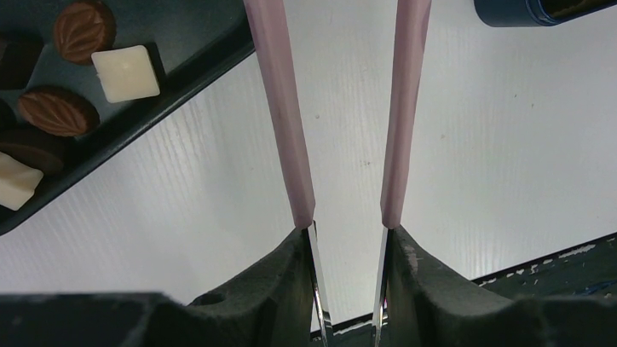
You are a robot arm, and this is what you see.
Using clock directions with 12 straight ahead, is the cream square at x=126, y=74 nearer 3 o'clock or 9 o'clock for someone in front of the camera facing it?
3 o'clock.

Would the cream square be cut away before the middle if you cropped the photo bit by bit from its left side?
Yes.

